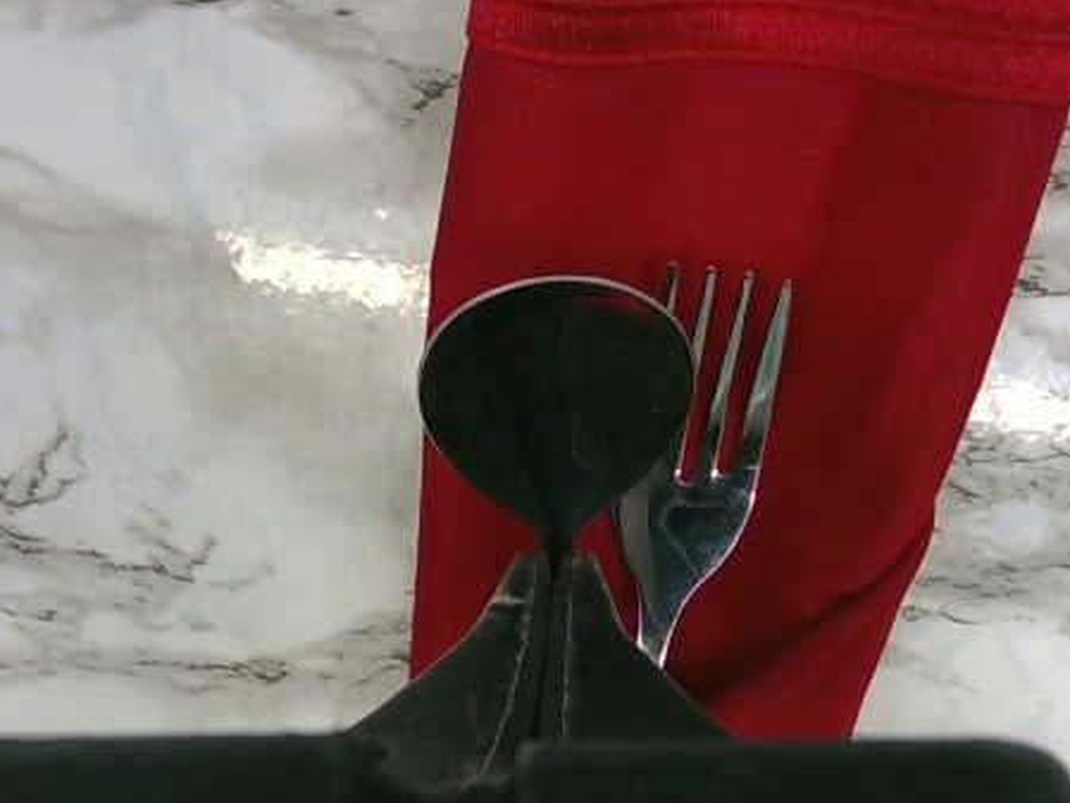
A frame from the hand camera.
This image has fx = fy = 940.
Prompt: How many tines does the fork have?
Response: Four tines

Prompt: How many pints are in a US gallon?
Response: Eight pints

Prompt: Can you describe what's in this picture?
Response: A dark gripper holds a spoon over a metal fork lying on a folded red cloth, on a white and grey marble-patterned surface.

Prompt: How far is the object at pixel (x=782, y=213) to the silver spoon at pixel (x=556, y=384)? A rough figure will do.
Response: ~4 cm.

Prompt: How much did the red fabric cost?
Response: I can't tell what it cost from the photo.

Prompt: 2 cm wide hole, the silver spoon at pixel (x=556, y=384) pass or not
True or false?
Response: False.

